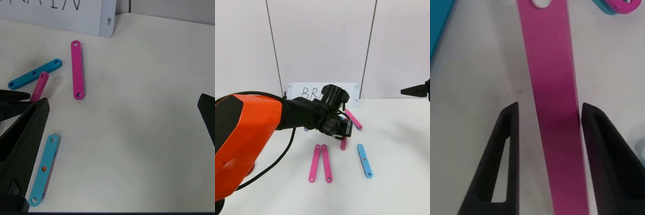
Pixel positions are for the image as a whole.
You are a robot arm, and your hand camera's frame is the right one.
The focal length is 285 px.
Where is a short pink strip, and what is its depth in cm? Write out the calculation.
Location: (555, 99)
Endpoints: (536, 108), (578, 103)
Size in the image = sqrt((578 - 536)^2 + (108 - 103)^2) = 42 px
Actual size: about 1.7 cm
Depth = focal length * actual size / size in the image = 285 * 1.7 / 42 = 11.5 cm
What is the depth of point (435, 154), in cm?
13.9
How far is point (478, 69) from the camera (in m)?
0.14
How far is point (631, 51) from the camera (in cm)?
16.5
